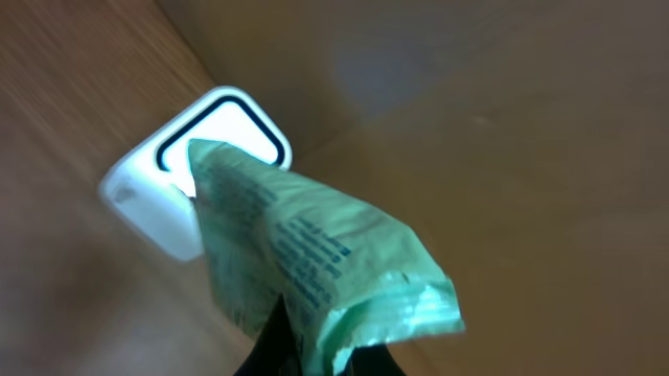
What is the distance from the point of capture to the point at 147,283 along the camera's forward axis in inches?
10.26

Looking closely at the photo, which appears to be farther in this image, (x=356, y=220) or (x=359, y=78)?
(x=359, y=78)

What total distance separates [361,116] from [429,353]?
32.0cm

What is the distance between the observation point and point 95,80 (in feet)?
0.916

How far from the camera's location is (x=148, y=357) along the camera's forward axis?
0.247 meters

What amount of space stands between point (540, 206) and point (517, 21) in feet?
0.436

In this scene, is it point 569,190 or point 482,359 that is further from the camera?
point 482,359

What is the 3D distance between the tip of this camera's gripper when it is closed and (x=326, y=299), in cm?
3.0

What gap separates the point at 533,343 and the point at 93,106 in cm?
45.0

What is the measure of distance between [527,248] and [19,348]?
0.363 m

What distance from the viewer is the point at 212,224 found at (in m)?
0.120

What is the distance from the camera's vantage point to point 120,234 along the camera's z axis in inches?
10.16

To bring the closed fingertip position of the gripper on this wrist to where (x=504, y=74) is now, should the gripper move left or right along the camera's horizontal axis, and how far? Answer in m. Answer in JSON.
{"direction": "right", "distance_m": 0.114}

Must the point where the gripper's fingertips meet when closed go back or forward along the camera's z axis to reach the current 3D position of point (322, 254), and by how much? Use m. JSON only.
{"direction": "back", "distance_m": 0.019}

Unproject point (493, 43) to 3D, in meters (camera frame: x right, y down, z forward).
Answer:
(0.104, -0.092, 0.216)

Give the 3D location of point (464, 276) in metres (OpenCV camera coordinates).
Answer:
(0.129, 0.088, 0.329)

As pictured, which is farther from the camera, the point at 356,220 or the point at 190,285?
the point at 190,285

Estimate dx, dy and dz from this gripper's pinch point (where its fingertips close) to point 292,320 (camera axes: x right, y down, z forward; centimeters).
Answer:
(-0.8, -0.6, -2.1)

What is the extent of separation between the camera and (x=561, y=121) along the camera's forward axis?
0.715 feet

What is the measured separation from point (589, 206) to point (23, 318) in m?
0.381

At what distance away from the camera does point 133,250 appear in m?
0.261

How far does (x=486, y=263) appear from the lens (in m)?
0.307

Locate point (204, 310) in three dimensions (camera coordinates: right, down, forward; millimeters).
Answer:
(-106, 103, 280)

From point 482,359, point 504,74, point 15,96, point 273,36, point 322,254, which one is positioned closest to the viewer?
point 322,254

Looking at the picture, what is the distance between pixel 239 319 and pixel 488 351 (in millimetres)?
357

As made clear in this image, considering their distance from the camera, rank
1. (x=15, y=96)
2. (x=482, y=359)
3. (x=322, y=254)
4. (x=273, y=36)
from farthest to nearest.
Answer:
(x=482, y=359) → (x=273, y=36) → (x=15, y=96) → (x=322, y=254)

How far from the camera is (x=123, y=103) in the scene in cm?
28.8
